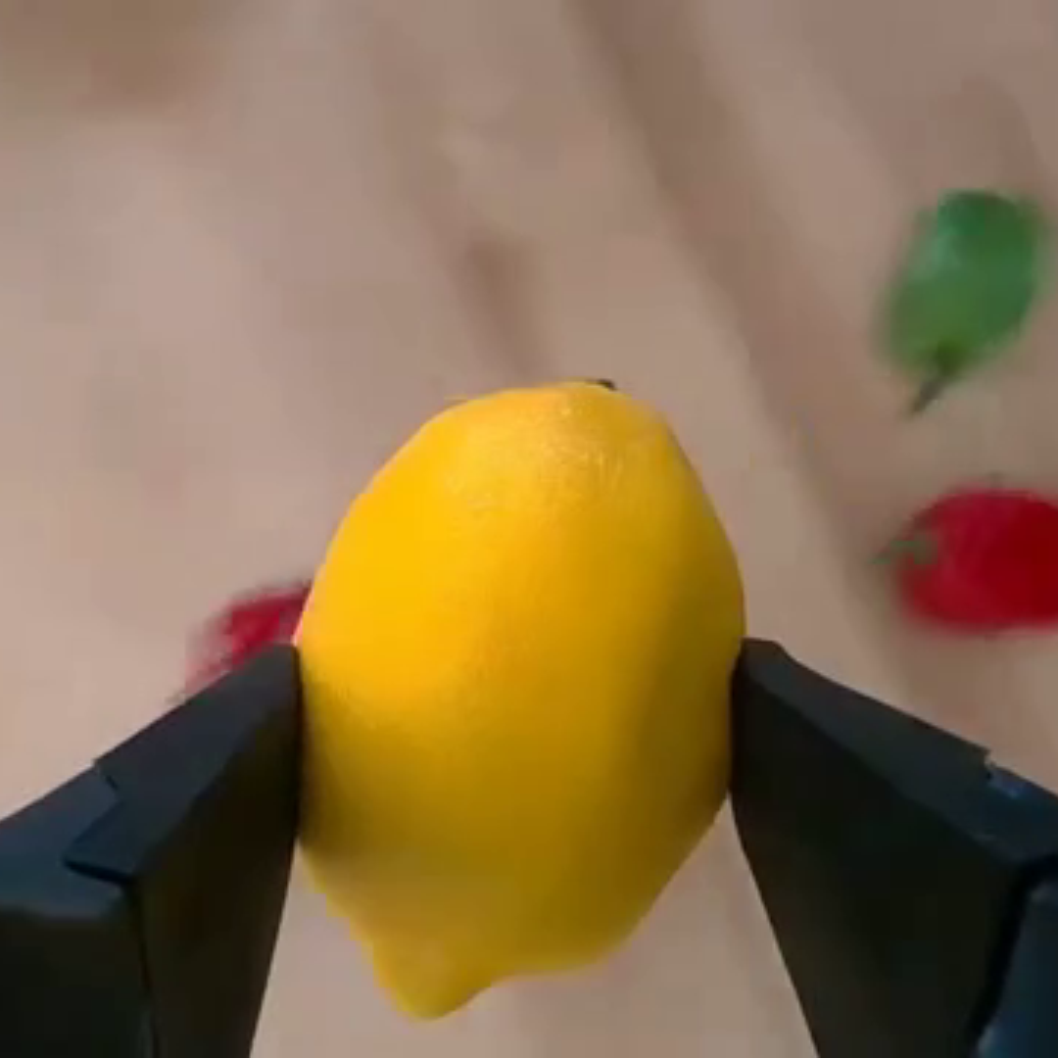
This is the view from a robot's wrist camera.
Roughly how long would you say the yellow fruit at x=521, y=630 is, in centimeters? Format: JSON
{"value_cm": 5.9}

